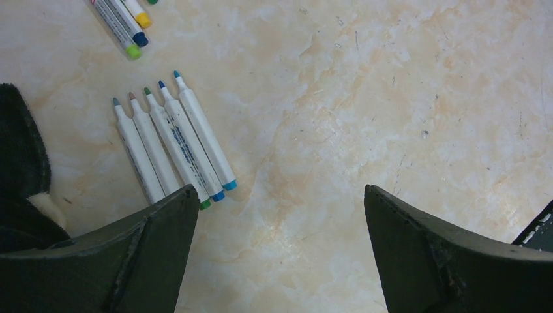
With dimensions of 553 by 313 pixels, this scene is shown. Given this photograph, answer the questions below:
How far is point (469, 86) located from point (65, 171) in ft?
1.319

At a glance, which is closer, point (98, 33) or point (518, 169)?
point (98, 33)

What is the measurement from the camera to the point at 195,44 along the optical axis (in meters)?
0.248

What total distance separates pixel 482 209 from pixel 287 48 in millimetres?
272

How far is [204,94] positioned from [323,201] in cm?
14.6

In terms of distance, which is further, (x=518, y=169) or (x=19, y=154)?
(x=518, y=169)

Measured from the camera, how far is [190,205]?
0.445 ft

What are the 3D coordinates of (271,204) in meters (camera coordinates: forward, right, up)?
(0.258, -0.009, -0.044)

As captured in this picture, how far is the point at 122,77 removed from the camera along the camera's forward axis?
0.767 feet

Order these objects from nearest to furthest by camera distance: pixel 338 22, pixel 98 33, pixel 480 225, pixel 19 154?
pixel 19 154 < pixel 98 33 < pixel 338 22 < pixel 480 225

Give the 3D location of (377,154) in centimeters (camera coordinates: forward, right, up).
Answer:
(28.2, 9.7, 0.2)

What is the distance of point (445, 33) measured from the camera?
0.305 m

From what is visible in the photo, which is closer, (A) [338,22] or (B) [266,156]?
(B) [266,156]

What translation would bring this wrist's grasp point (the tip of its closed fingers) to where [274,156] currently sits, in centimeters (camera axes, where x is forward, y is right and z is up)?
(11.0, -0.6, 2.0)

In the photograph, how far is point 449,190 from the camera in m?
0.300

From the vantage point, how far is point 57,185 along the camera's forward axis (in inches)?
8.69

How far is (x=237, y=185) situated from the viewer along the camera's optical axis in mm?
246

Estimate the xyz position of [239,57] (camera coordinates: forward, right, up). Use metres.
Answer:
(0.256, -0.038, 0.090)

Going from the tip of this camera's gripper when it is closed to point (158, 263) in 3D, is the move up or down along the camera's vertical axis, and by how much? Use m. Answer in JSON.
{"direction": "down", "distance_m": 0.020}

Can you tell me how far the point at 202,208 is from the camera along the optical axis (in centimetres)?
23.6

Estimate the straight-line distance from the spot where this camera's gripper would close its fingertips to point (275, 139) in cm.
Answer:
11.7

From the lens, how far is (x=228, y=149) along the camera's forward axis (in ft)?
0.823

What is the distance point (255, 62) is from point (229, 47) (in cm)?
2.6

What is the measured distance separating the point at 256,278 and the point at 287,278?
0.029 meters

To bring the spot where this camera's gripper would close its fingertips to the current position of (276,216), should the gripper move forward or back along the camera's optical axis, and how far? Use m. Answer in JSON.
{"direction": "forward", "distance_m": 0.109}

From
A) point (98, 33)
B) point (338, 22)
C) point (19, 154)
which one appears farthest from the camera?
point (338, 22)

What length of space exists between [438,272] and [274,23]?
24.9 cm
